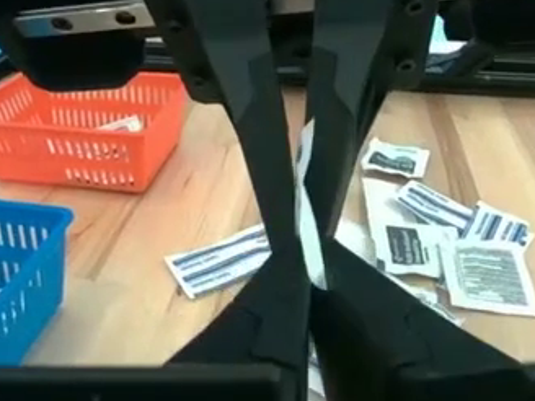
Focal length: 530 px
Q1. Sideways move to line up with the blue-striped packet near (x=206, y=269), please.
A1. Left 45 mm

Q2. Would the gripper still be short of the blue-striped packet near (x=206, y=269) after advancing 110 mm in the direction it points? (Y/N)
A2. Y

